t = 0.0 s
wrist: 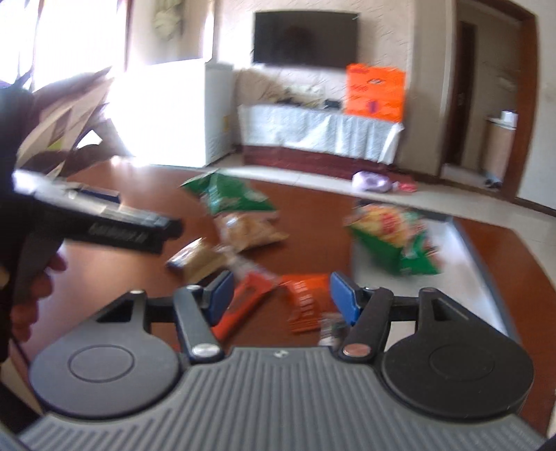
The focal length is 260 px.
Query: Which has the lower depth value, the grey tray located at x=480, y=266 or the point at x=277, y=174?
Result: grey tray located at x=480, y=266
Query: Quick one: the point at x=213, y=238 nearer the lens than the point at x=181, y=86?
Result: Yep.
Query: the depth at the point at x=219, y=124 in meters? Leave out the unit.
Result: 2.10
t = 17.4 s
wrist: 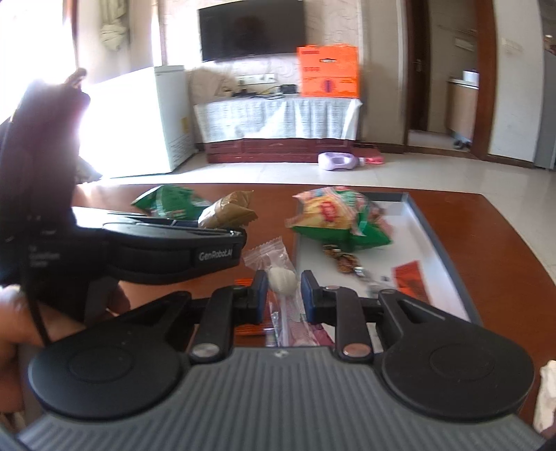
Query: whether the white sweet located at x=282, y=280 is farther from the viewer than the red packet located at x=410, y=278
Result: Nope.
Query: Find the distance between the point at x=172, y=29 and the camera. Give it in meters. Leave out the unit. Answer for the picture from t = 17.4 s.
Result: 1.84
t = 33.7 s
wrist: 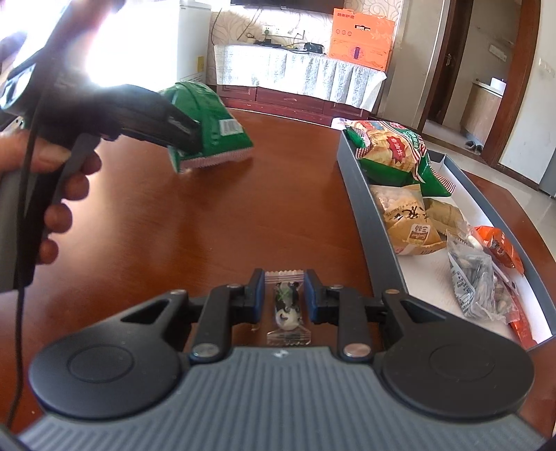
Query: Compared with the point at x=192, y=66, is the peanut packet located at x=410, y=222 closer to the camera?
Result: Yep.
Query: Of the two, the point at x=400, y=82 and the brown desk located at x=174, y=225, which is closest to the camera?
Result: brown desk located at x=174, y=225
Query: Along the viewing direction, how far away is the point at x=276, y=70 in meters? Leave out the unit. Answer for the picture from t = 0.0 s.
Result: 2.12
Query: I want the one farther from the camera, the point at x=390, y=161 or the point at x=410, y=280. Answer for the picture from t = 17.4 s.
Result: point at x=390, y=161
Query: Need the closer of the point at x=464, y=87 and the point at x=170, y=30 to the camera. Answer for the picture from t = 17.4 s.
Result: point at x=170, y=30
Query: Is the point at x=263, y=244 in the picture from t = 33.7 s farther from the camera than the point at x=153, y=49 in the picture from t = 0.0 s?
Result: Nope.
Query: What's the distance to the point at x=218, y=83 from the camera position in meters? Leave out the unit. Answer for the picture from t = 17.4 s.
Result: 2.12
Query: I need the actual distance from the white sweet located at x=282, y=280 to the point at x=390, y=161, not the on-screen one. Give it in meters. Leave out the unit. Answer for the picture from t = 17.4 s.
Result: 2.11
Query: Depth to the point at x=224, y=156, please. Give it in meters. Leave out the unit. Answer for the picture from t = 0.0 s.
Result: 2.34
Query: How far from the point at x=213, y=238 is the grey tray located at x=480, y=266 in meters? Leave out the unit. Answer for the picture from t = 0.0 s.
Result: 0.37
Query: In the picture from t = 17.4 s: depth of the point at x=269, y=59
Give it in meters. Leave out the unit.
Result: 1.96
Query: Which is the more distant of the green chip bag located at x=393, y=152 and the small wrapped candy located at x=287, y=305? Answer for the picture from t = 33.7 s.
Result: green chip bag
